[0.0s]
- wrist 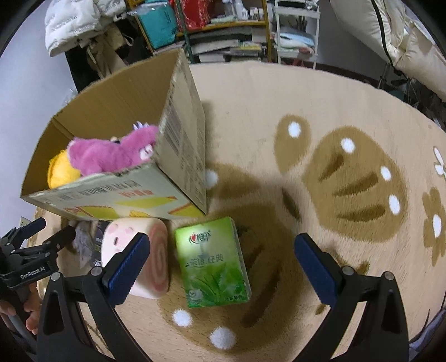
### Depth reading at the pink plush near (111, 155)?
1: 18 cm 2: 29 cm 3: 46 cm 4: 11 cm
4

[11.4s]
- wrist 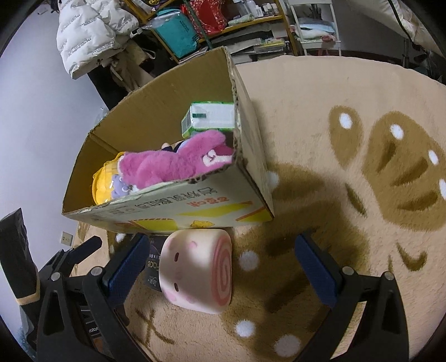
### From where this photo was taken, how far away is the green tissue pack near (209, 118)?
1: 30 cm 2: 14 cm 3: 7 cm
2

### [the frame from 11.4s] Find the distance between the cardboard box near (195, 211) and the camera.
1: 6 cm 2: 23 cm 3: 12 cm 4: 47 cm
3

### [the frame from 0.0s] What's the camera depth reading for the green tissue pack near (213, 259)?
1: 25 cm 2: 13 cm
2

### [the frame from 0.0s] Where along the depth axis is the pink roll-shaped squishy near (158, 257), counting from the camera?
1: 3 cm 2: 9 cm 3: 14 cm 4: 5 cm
3

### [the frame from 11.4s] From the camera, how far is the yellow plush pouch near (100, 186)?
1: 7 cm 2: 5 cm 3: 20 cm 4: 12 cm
3

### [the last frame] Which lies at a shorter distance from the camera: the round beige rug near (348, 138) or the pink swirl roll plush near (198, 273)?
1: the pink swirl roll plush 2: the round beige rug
1

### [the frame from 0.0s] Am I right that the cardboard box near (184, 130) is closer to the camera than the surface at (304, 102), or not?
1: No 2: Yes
2

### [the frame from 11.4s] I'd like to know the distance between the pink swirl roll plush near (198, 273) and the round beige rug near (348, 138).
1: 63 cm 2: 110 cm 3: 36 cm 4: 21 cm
4

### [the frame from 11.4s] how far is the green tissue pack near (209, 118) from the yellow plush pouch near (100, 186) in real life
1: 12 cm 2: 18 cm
2

